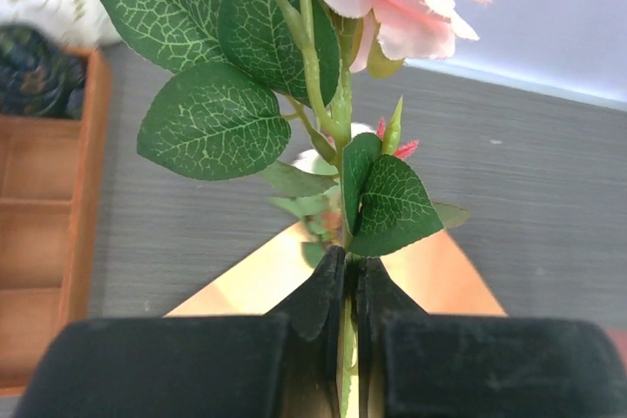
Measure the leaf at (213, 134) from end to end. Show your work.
Physical size ≈ 3.1 cm
Edges: (192, 178), (243, 74)
Size in the image = √((243 - 192)² + (178 - 74)²) = 116 px
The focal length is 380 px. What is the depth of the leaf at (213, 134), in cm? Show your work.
Depth = focal length · physical size / size in the image = 380 · 3.1 / 116 = 10.2 cm
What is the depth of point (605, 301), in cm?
58.3
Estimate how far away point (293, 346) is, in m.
0.041
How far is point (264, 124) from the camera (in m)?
0.102
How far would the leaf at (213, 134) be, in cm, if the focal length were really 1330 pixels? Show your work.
Depth = focal length · physical size / size in the image = 1330 · 3.1 / 116 = 35.5 cm
